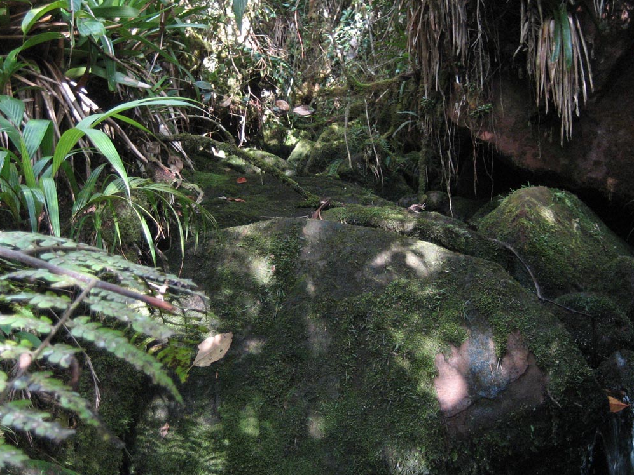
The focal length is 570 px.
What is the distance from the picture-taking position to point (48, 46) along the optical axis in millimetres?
2821

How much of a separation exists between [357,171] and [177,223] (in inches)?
94.3

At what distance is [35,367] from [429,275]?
1.55 metres

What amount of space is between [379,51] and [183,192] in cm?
296

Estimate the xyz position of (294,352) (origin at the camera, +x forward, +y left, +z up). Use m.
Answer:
(2.24, 0.09, -0.45)

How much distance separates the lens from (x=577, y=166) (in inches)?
157

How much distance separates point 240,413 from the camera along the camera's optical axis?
83.3 inches

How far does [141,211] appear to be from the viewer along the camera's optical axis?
2494mm

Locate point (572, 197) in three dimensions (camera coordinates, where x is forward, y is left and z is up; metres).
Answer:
(3.70, -1.65, 0.26)

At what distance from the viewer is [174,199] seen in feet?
8.75

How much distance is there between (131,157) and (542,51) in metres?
2.58

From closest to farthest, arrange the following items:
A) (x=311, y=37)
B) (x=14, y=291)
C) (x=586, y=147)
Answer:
(x=14, y=291) → (x=586, y=147) → (x=311, y=37)

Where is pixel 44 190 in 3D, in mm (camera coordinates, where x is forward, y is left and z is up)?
(2144, 1044, 182)

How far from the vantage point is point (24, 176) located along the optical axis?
7.42 ft

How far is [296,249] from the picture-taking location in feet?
8.21

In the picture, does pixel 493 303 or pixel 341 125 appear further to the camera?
pixel 341 125

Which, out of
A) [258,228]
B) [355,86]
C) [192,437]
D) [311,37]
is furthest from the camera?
[311,37]

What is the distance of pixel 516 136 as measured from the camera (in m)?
4.03

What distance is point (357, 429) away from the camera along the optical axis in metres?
2.05

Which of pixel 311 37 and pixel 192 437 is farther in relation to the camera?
pixel 311 37

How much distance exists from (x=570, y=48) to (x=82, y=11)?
277cm

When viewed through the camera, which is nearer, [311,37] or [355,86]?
[355,86]

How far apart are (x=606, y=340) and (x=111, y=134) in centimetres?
262
